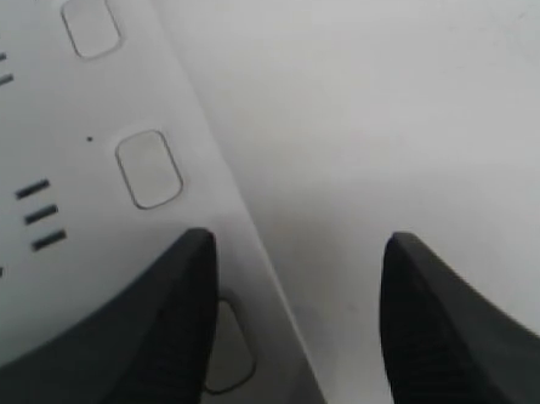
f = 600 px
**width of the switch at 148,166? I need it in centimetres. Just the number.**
1.1

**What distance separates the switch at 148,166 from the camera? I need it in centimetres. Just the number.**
12.9

